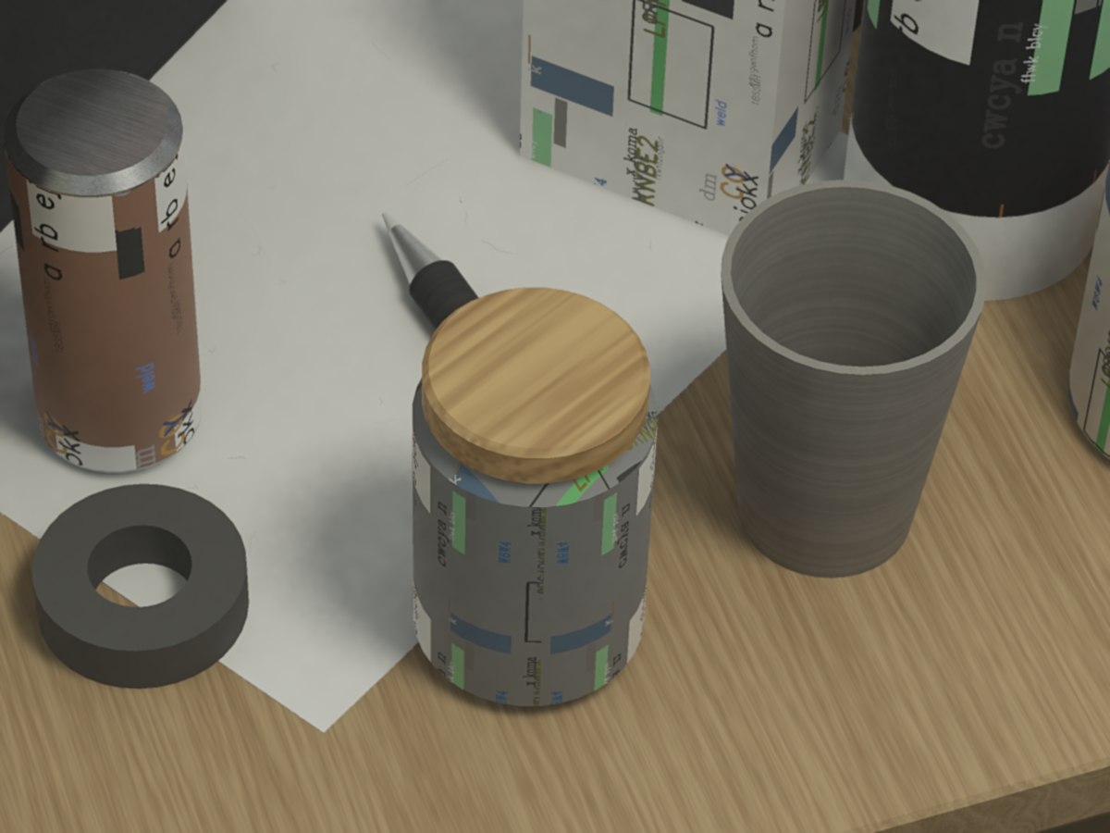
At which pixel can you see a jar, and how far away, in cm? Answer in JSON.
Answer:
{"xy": [532, 495], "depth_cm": 108.0}

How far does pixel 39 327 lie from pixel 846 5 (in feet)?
0.968

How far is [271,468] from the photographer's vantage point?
3.998ft

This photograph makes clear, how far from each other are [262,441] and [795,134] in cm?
20.6

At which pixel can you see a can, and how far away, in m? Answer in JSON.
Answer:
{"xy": [105, 267], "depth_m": 1.139}

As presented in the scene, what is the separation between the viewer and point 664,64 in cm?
124.7

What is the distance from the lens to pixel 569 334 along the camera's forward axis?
1097 mm

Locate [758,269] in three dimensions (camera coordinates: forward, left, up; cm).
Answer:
(116.1, -6.2, 4.5)

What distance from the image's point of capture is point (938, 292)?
116.2 cm

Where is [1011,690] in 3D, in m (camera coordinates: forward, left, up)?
(1.168, -0.140, -0.084)

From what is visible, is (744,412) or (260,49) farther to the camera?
(260,49)

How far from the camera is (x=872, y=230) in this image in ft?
3.821

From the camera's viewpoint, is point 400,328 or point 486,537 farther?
point 400,328

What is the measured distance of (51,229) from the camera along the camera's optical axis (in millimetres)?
1130

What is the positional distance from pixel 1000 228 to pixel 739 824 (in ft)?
0.767

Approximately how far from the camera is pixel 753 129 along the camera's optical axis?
1.248 m

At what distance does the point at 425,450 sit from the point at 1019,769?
0.209 m

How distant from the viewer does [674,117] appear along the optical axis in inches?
49.67

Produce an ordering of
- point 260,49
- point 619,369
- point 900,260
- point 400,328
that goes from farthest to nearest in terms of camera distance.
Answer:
point 260,49 → point 400,328 → point 900,260 → point 619,369
